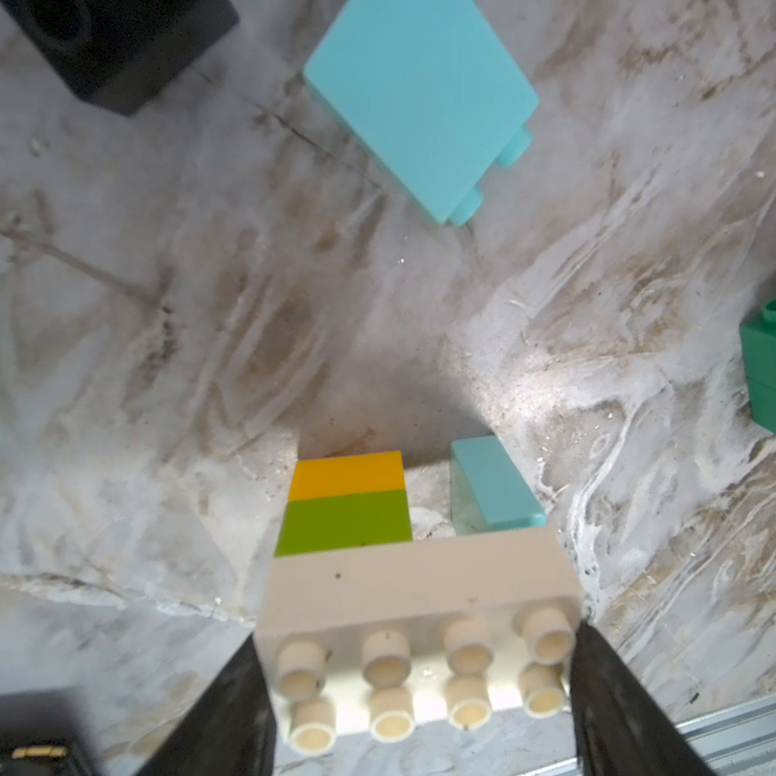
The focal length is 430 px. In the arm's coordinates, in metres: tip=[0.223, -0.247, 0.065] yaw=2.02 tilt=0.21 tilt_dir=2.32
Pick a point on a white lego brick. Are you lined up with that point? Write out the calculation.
White lego brick: at (356, 607)
Going straight down, the gripper lands at: (425, 649)
Error right in the picture ≈ -0.014 m
Error up in the picture ≈ 0.018 m
Picture right, in the arm's axes = (cos(yaw), sin(yaw)) = (cos(2.02), sin(2.02)) = (-0.434, 0.901)
Picture up, in the arm's axes = (-sin(yaw), cos(yaw)) = (-0.901, -0.434)
Move = error right * picture right + error up * picture up = -0.014 * (-0.434, 0.901) + 0.018 * (-0.901, -0.434) = (-0.010, -0.020) m
Goal = tip + move = (0.223, -0.247) + (-0.010, -0.020) = (0.213, -0.267) m
Distance to move = sqrt((-0.010)^2 + (-0.020)^2) = 0.022 m
Lined up (within 0.02 m)? 0.022 >= 0.02, so no
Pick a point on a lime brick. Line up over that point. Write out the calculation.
Lime brick: at (365, 518)
Going straight down, the gripper lands at: (425, 649)
Error right in the picture ≈ -0.010 m
Error up in the picture ≈ 0.018 m
Picture right, in the arm's axes = (cos(yaw), sin(yaw)) = (cos(2.02), sin(2.02)) = (-0.434, 0.901)
Picture up, in the arm's axes = (-sin(yaw), cos(yaw)) = (-0.901, -0.434)
Move = error right * picture right + error up * picture up = -0.010 * (-0.434, 0.901) + 0.018 * (-0.901, -0.434) = (-0.012, -0.017) m
Goal = tip + move = (0.223, -0.247) + (-0.012, -0.017) = (0.211, -0.264) m
Distance to move = sqrt((-0.012)^2 + (-0.017)^2) = 0.021 m
Already lined up (within 0.02 m)? 0.021 >= 0.02, so no
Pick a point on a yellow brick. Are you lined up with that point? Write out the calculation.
Yellow brick: at (348, 475)
Going straight down, the gripper lands at: (425, 649)
Error right in the picture ≈ -0.013 m
Error up in the picture ≈ 0.019 m
Picture right, in the arm's axes = (cos(yaw), sin(yaw)) = (cos(2.02), sin(2.02)) = (-0.434, 0.901)
Picture up, in the arm's axes = (-sin(yaw), cos(yaw)) = (-0.901, -0.434)
Move = error right * picture right + error up * picture up = -0.013 * (-0.434, 0.901) + 0.019 * (-0.901, -0.434) = (-0.011, -0.020) m
Goal = tip + move = (0.223, -0.247) + (-0.011, -0.020) = (0.212, -0.267) m
Distance to move = sqrt((-0.011)^2 + (-0.020)^2) = 0.023 m
Lined up (within 0.02 m)? 0.023 >= 0.02, so no
